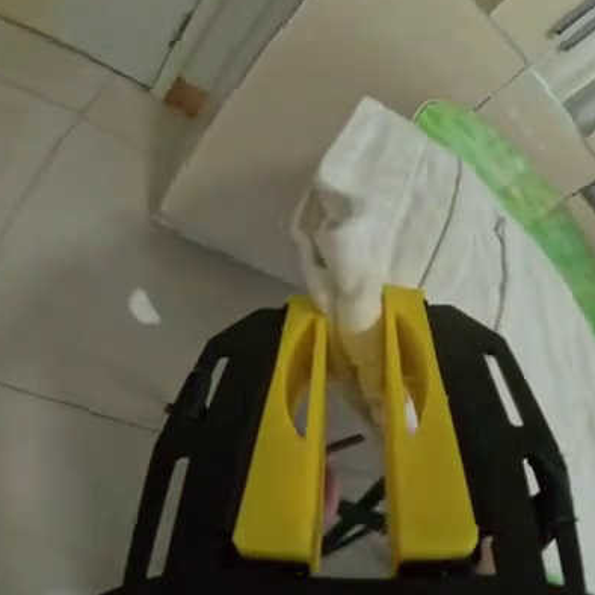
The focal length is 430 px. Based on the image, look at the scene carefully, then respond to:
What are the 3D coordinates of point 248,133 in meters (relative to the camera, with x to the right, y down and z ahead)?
(-0.125, -0.404, 1.007)

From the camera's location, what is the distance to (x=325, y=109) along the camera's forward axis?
954 millimetres

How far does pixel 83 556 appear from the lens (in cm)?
75.4

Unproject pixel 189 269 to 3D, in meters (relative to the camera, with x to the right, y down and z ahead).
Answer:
(-0.327, -0.084, 1.268)

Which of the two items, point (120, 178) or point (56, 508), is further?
point (120, 178)

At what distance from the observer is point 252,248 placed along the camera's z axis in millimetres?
1348

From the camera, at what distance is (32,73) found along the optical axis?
3.830 feet

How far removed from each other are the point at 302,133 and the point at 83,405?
0.836m

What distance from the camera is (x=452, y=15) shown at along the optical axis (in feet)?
2.477

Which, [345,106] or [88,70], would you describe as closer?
[345,106]

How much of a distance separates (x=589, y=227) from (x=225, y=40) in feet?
4.814

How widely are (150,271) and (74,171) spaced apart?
1.259ft

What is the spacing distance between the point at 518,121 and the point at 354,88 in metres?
0.450

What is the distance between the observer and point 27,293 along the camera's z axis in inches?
36.59

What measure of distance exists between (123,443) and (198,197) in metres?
0.678

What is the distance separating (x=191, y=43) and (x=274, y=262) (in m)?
0.844

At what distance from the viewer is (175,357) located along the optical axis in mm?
1118

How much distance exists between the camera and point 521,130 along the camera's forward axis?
98.2cm

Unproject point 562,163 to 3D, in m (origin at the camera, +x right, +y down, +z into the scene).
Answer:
(0.772, -0.397, 1.061)

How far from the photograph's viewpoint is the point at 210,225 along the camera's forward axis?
1258 mm

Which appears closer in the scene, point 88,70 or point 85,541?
point 85,541
